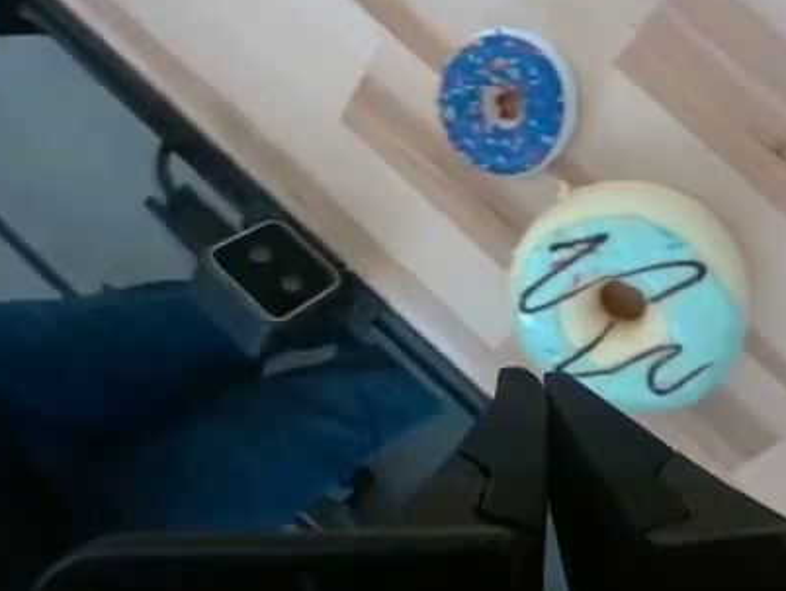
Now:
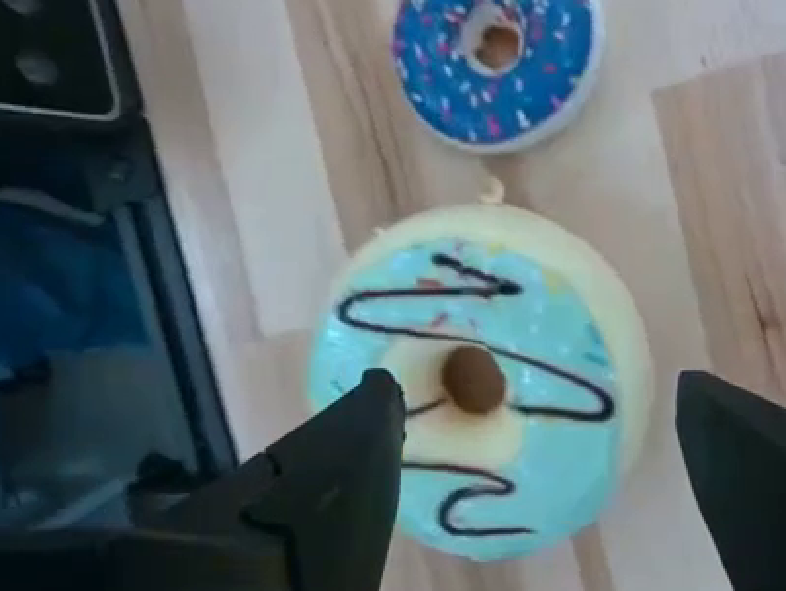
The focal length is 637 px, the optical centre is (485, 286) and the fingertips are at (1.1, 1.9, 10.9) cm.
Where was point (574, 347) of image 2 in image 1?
[659, 247]
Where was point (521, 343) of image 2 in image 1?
[629, 263]
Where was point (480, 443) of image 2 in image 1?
[648, 332]
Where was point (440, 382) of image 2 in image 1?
[604, 311]
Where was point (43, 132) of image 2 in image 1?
[314, 311]
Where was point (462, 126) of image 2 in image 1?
[518, 164]
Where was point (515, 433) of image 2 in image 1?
[661, 315]
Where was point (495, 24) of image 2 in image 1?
[499, 93]
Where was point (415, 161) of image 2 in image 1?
[508, 197]
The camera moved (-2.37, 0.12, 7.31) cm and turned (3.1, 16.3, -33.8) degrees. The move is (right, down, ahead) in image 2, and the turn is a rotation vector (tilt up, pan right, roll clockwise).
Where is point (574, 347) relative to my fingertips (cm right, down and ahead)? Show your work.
Same point in image 1: (659, 247)
Lens distortion: small
Corrected for the turn = (659, 247) rotated by (-3.1, -16.3, 33.8) degrees = (467, 329)
Parallax in x = 467 − 574 = -107 px
Pixels from centre = 467 − 485 = -18 px
Depth = (focal length × move right − pixels from centre × move ahead) ÷ parallax = (637 × (-2.37) − (-18) × 7.31) ÷ (-107) = (-1509.69 − (-131.58)) ÷ (-107) = -1378.11 ÷ (-107) = 12.9 cm
Right of the camera = (x − centre x) × depth ÷ focal length = (574 − 485) × 12.9 ÷ 637 = 1.8 cm
Down from the camera = (y − centre y) × depth ÷ focal length = (347 − 286) × 12.9 ÷ 637 = 1.2 cm
From the fingertips = (right, down, depth) − fingertips = (1.8, 1.2, 12.9) − (1.1, 1.9, 10.9) = (0.7, -0.7, 2.0) cm
Would closing now pinch that exact spot? no
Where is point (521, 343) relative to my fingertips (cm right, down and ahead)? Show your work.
Same point in image 1: (629, 263)
Lens distortion: small
Corrected for the turn = (629, 263) rotated by (-3.1, -16.3, 33.8) degrees = (434, 327)
Parallax in x = 434 − 521 = -87 px
Pixels from centre = 434 − 485 = -51 px
Depth = (focal length × move right − pixels from centre × move ahead) ÷ parallax = (637 × (-2.37) − (-51) × 7.31) ÷ (-87) = (-1509.69 − (-372.81)) ÷ (-87) = -1136.88 ÷ (-87) = 13.1 cm
Right of the camera = (x − centre x) × depth ÷ focal length = (521 − 485) × 13.1 ÷ 637 = 0.7 cm
Down from the camera = (y − centre y) × depth ÷ focal length = (343 − 286) × 13.1 ÷ 637 = 1.2 cm
From the fingertips = (right, down, depth) − fingertips = (0.7, 1.2, 13.1) − (1.1, 1.9, 10.9) = (-0.4, -0.7, 2.2) cm
Would closing now pinch that exact spot? no
